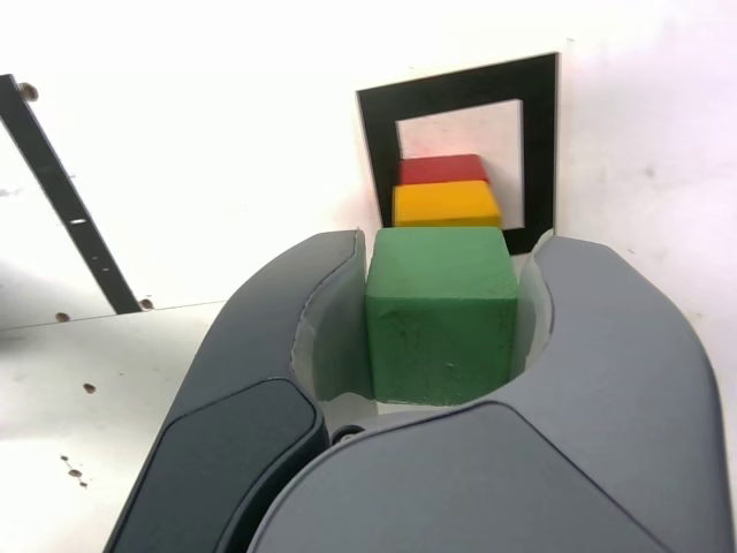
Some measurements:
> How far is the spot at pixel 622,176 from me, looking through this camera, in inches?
9.4 in.
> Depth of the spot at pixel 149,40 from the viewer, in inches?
The spot at pixel 149,40 sits about 8.5 in away.
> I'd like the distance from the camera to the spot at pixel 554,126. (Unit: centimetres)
22.8 cm.
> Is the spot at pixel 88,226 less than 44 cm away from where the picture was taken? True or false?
true
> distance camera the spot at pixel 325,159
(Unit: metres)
That's 0.242 m.
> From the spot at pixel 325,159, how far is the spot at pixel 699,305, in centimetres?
They're about 24.6 cm apart.
